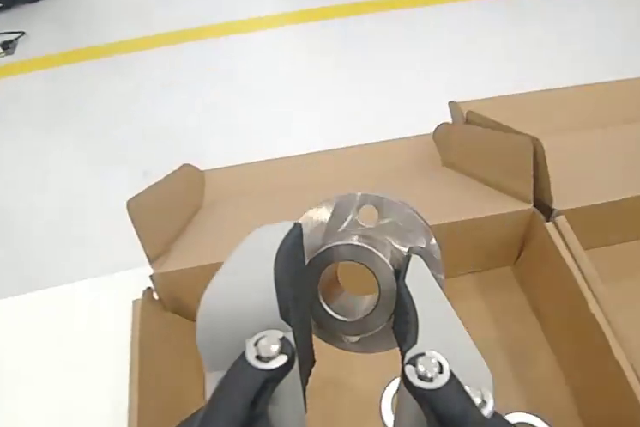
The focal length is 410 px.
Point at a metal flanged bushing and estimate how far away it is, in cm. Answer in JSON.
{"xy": [371, 232], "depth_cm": 13.1}
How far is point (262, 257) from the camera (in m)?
0.111
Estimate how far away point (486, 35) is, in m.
1.648
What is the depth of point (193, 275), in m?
0.312
